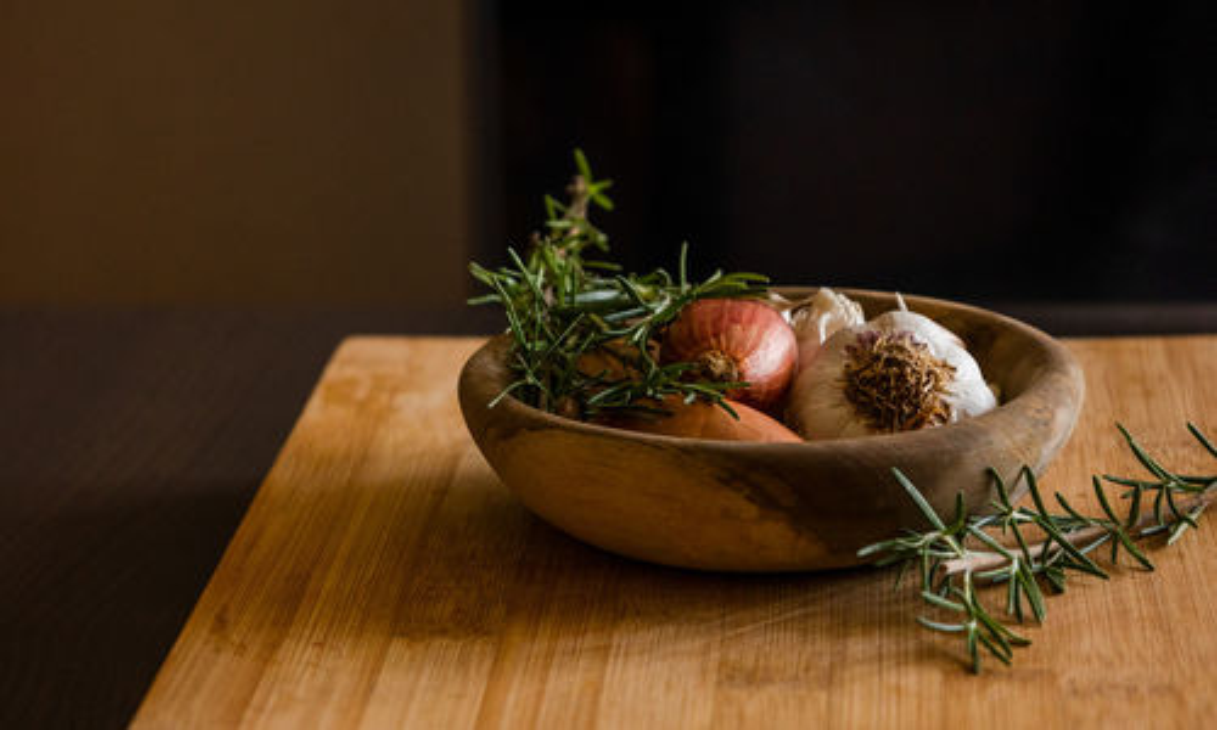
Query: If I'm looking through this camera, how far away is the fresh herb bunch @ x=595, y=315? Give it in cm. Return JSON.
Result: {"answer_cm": 65.9}
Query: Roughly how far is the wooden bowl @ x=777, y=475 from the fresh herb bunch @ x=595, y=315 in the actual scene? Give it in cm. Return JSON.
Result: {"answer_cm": 11.3}
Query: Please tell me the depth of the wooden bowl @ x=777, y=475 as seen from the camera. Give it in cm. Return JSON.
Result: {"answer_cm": 57.1}
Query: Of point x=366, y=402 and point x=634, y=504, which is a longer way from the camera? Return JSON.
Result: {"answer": "point x=366, y=402"}
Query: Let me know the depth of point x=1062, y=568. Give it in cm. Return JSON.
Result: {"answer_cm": 61.2}
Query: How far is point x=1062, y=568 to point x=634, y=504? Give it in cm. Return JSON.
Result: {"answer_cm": 13.3}
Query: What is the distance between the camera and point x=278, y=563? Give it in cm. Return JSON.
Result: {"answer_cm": 64.5}
